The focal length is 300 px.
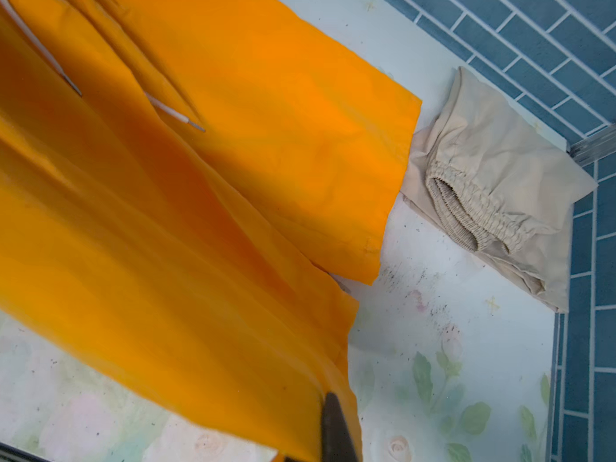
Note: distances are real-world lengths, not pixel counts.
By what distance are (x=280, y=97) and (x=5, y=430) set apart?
1.269 feet

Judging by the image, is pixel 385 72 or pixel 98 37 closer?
pixel 98 37

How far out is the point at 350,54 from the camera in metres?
0.411

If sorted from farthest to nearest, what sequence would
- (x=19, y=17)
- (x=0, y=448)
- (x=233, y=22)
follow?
(x=233, y=22), (x=19, y=17), (x=0, y=448)

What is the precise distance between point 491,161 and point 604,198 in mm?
295

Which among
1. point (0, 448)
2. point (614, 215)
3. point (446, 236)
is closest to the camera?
point (0, 448)

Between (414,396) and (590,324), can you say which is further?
(590,324)

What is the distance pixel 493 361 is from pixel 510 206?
0.673 ft

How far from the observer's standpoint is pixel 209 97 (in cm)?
35.6

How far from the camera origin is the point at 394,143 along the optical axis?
40.0cm

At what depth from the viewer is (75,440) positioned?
0.244 metres

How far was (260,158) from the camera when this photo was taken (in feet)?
1.161

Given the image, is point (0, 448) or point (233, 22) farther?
point (233, 22)

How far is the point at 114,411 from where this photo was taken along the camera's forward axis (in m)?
0.257

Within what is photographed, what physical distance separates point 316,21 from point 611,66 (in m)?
0.491

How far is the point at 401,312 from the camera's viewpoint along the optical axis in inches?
14.51

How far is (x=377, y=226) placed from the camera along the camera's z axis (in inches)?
14.60

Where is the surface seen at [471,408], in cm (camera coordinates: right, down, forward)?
(20.3, 20.5, 36.2)

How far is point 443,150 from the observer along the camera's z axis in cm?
42.8

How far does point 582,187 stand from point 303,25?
47.1 cm

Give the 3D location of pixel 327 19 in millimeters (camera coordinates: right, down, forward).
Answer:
(32, -309, 474)

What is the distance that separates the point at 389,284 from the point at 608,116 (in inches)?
22.20

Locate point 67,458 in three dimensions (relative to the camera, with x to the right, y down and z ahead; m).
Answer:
(-0.192, 0.169, 0.240)
